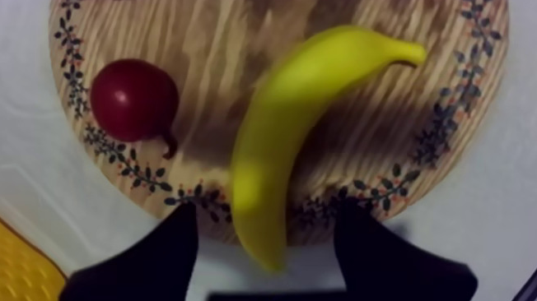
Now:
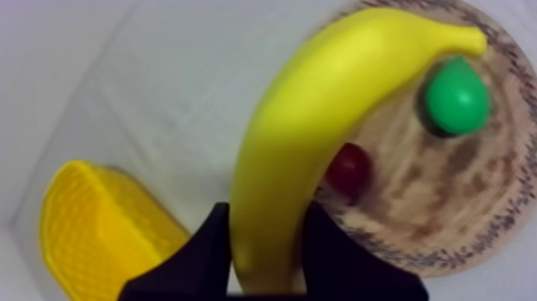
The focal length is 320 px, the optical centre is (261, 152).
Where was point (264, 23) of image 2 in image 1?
out of view
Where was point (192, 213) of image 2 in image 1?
[38, 229]
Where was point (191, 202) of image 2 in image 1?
[32, 217]
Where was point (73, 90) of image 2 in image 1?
out of view
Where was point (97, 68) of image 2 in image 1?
out of view
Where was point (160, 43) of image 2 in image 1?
out of view
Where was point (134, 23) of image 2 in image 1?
out of view
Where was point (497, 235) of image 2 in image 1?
[457, 124]
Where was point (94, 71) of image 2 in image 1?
out of view
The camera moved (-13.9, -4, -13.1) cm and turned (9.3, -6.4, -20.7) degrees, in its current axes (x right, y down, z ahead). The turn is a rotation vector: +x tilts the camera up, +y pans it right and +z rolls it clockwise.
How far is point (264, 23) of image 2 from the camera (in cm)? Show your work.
Match in image 1: out of view, so can't triangulate
Depth by eye ≈ 40.0 cm
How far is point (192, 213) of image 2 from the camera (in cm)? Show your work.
Match in image 1: (38, 229)
Lens distortion: too large to triangulate
Depth by eye ≈ 42.4 cm
